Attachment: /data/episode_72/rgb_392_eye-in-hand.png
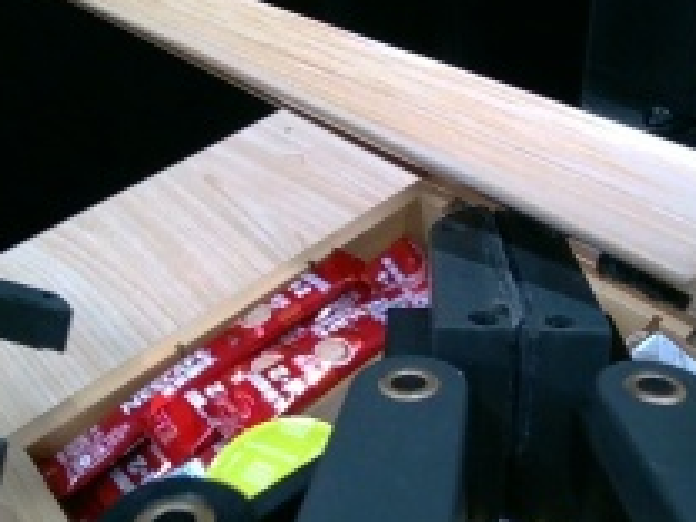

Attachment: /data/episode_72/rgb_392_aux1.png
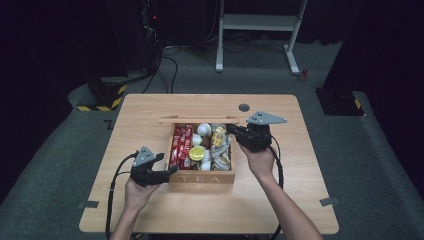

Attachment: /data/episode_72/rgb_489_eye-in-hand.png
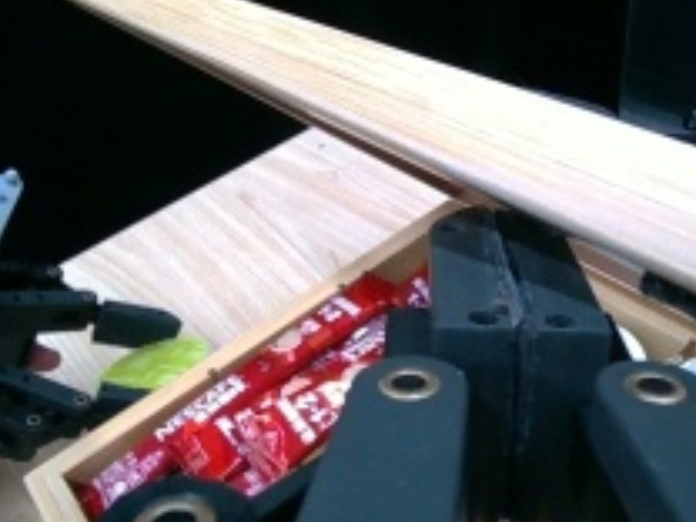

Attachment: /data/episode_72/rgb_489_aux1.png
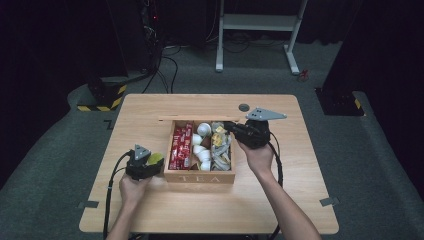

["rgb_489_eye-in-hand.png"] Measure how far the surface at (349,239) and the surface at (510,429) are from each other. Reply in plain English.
About 411 mm.
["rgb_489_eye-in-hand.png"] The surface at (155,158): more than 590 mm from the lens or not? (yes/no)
yes
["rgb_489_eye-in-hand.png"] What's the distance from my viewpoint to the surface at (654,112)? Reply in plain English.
I'd estimate 1650 mm.
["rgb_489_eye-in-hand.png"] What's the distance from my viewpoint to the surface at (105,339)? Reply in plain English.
About 384 mm.
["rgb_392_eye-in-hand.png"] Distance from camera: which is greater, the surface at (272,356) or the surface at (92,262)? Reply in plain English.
Looks like the surface at (92,262).
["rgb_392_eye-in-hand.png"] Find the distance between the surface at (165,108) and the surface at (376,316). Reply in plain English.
848 mm
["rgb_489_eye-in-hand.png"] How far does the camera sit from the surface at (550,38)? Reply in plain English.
1488 mm from the camera.
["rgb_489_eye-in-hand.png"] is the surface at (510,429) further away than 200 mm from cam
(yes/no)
no
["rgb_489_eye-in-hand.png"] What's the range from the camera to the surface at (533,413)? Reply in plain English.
Around 79 mm.
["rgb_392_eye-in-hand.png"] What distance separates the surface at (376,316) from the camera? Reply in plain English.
Roughly 304 mm from the viewpoint.
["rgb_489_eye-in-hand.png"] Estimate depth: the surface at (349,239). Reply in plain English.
492 mm from the camera.
